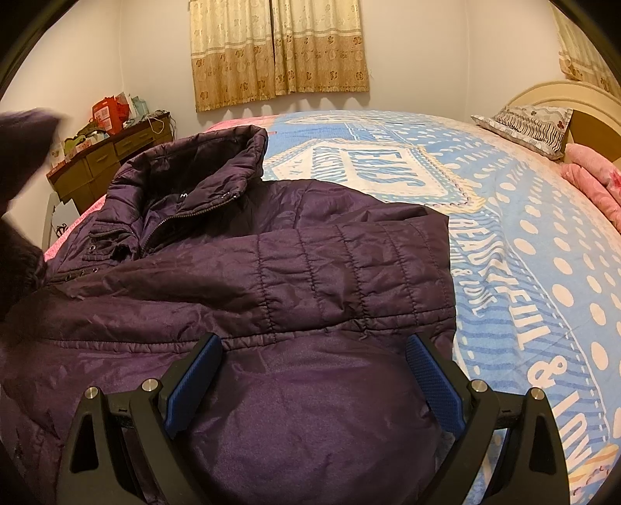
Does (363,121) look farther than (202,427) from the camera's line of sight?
Yes

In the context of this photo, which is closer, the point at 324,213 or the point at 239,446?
the point at 239,446

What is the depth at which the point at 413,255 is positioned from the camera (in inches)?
4.97

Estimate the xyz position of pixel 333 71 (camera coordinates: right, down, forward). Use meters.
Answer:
(0.167, -1.532, 1.400)

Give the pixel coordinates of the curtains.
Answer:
(279, 50)

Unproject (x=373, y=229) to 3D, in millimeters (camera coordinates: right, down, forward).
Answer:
(36, -22, 138)

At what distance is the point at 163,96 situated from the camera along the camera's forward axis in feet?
4.742

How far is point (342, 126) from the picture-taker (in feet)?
2.093

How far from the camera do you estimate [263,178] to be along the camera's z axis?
1.217 feet

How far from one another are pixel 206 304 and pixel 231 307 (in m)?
0.016

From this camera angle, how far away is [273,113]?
1691mm

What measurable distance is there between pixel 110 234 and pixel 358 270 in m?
0.283

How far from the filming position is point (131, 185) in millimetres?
258

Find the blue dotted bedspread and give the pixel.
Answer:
[543,252]

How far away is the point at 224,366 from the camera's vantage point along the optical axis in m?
0.109

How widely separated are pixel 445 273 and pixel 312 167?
321 millimetres

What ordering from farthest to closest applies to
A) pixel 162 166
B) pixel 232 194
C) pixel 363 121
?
pixel 363 121, pixel 162 166, pixel 232 194

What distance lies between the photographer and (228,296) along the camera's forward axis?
0.396ft

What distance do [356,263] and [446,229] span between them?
2.95 inches
